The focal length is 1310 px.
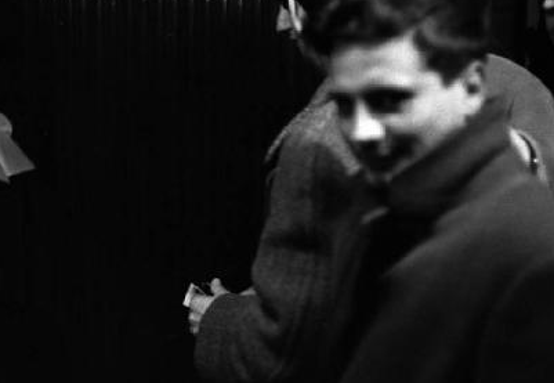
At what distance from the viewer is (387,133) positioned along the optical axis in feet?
7.04

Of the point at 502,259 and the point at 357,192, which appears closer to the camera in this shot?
the point at 502,259

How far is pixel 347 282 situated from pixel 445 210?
0.24 meters

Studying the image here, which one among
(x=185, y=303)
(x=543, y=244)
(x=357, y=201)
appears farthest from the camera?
(x=185, y=303)

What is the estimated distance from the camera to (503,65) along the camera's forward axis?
3045mm

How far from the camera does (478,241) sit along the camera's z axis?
6.74 ft

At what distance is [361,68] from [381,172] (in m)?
0.18

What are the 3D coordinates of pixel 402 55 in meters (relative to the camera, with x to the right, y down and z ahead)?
(0.20, -0.22, 2.12)

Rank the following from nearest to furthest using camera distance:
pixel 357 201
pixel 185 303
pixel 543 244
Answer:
pixel 543 244 → pixel 357 201 → pixel 185 303

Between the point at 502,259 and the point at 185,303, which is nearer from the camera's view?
the point at 502,259

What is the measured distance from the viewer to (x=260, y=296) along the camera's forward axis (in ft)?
8.42

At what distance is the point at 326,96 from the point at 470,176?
2.38 feet

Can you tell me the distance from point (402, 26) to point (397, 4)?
0.04 metres

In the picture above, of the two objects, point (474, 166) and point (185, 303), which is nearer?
point (474, 166)

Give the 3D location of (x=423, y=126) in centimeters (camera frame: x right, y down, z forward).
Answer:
(24, -10, 212)

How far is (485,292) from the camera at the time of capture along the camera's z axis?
2.04 meters

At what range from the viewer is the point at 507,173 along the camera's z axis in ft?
6.90

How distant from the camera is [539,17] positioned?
13.7 feet

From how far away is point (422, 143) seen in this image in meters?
2.13

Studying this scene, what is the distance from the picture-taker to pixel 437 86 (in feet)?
6.97

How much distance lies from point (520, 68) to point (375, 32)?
1021 mm

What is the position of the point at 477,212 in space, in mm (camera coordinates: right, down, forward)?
(316, 33, 2082)

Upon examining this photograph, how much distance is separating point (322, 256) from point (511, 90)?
0.72 m
